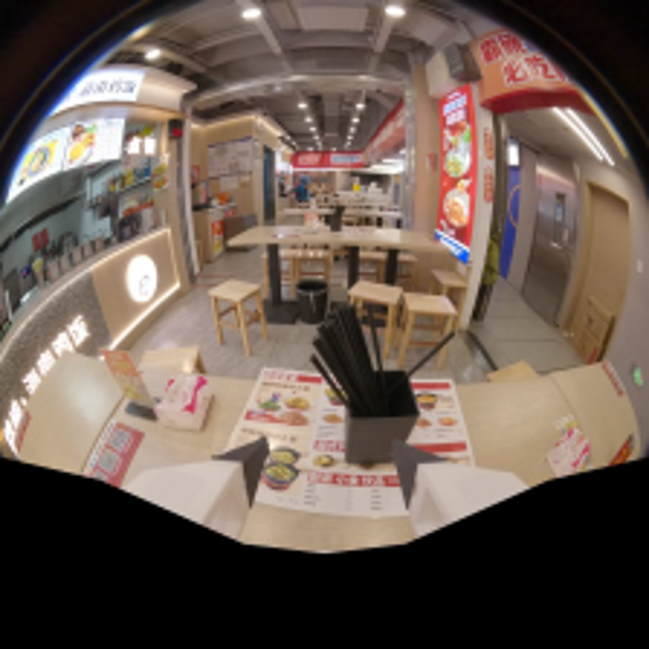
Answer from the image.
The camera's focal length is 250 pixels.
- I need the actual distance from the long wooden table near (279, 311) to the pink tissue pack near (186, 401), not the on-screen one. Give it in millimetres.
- approx. 1744 millimeters
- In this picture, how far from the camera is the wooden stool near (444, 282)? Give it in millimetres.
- approx. 1851 millimeters
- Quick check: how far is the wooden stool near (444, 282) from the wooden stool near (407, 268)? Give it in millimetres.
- approx. 649 millimeters
